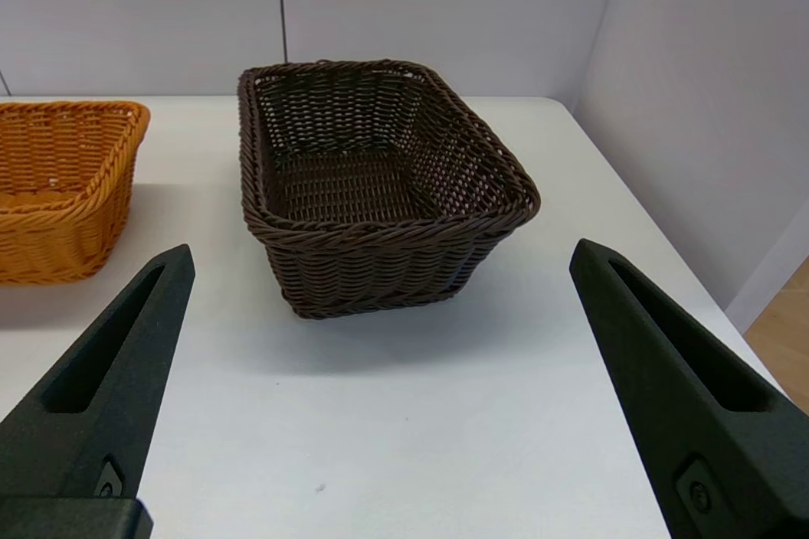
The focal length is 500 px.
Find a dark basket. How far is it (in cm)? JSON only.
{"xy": [391, 190], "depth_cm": 48.5}
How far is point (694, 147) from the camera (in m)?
0.443
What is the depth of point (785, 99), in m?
0.354
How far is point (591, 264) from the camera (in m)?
0.111
